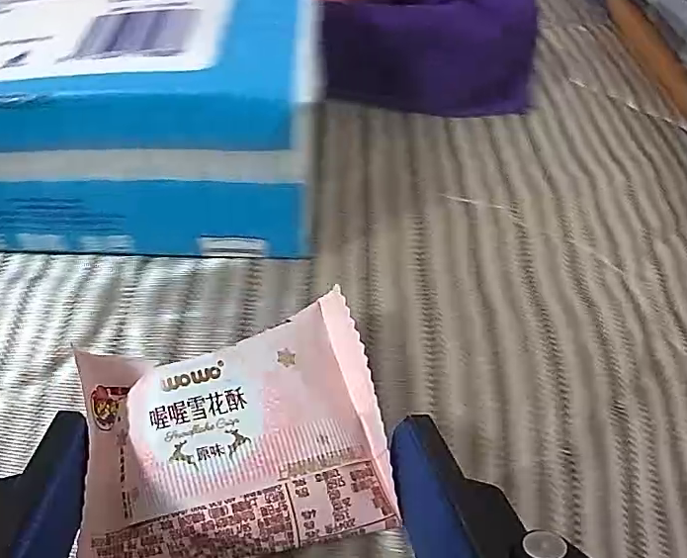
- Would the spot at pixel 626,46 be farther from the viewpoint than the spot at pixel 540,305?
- Yes
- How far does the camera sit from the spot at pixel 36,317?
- 0.150m
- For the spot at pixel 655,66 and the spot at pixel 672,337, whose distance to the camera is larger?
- The spot at pixel 655,66
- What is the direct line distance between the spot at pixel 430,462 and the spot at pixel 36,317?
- 0.112m
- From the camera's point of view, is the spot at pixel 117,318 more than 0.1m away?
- Yes
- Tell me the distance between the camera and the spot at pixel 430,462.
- 0.098m
